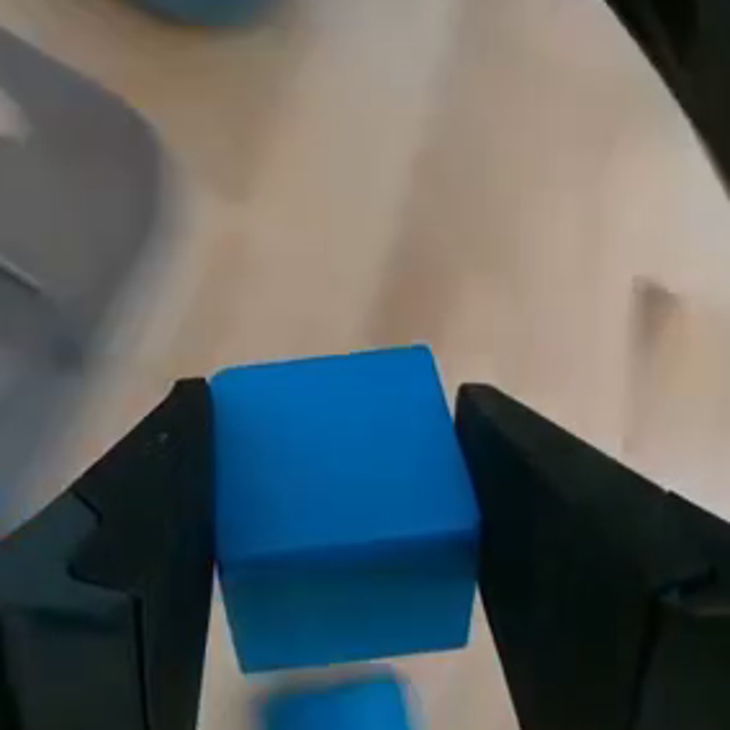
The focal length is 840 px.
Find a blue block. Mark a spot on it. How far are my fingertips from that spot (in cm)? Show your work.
Where the fingertips would meet: at (330, 436), depth ≈ 11.0 cm
Blue block: at (345, 497), depth ≈ 9.2 cm
Forward = object depth - fingertip depth = 9.2 - 11.0 = -1.8 cm
Right of the fingertips ≈ 0.0 cm
Down from the fingertips ≈ 0.4 cm
Distance = sqrt(forward^2 + right^2 + down^2) = sqrt((-1.8)^2 + 0.0^2 + 0.4^2) = 1.8 cm
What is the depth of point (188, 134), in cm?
25.9
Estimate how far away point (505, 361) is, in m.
0.263
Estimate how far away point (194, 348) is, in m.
0.231
